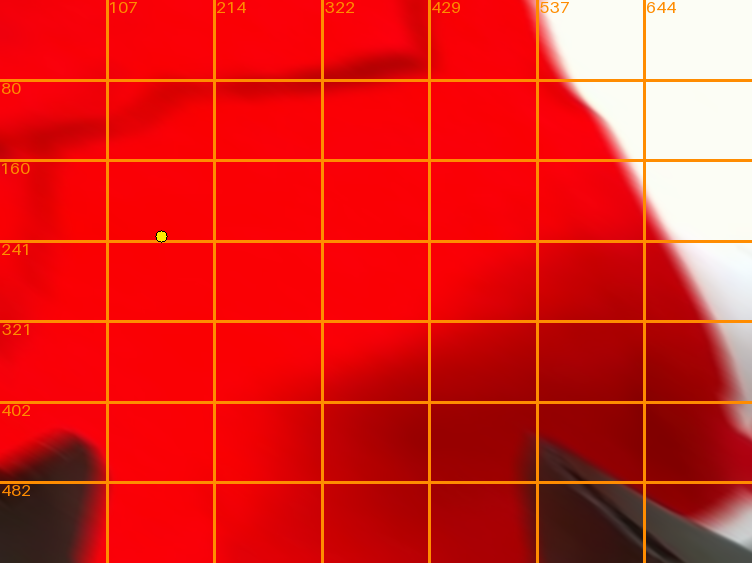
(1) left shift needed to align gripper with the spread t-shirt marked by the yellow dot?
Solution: yes
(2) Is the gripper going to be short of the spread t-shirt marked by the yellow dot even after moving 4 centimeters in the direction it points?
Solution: yes
